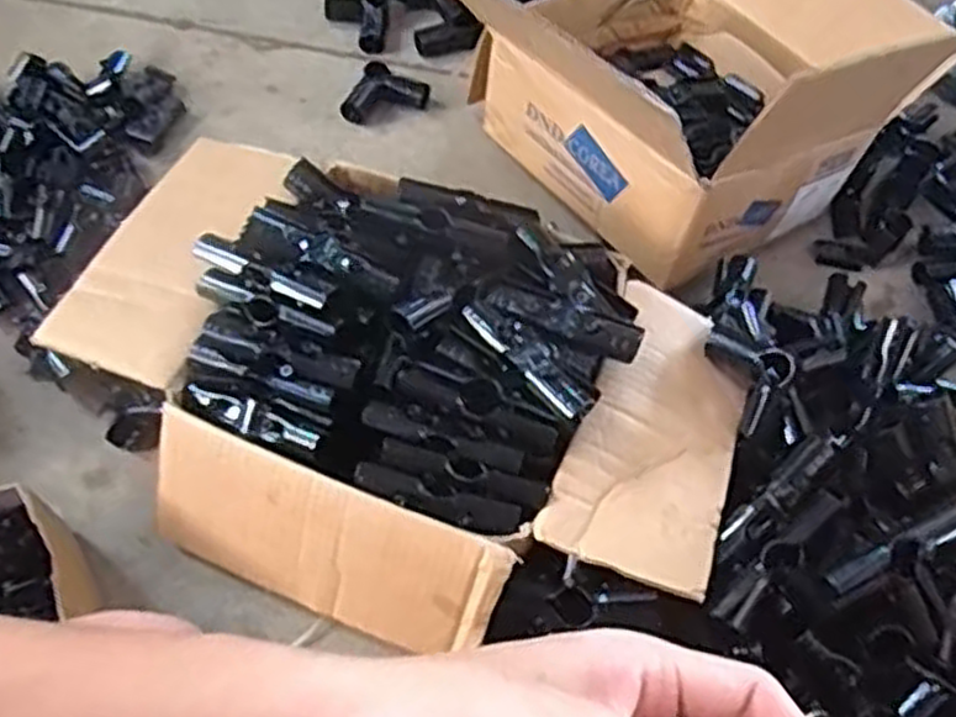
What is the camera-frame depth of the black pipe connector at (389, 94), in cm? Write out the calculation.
Opposite edges: (340, 104), (430, 103)
True span across the view ≈ 10.7 cm
Span in pixels = √((430 − 340)² + (104 − 103)²) = 90 px
Focal length ≈ 910 px
Depth = focal length × true span ÷ span in pixels = 910 × 10.7 ÷ 90 = 108.2 cm
